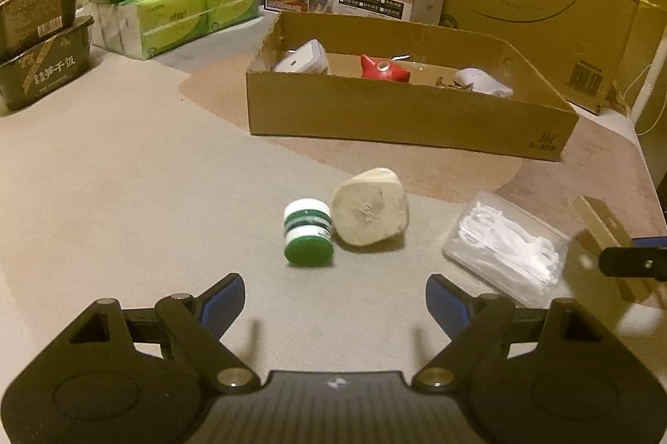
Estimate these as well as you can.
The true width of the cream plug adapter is 0.050 meters.
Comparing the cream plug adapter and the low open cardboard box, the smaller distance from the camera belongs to the cream plug adapter.
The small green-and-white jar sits 0.203 meters from the camera.
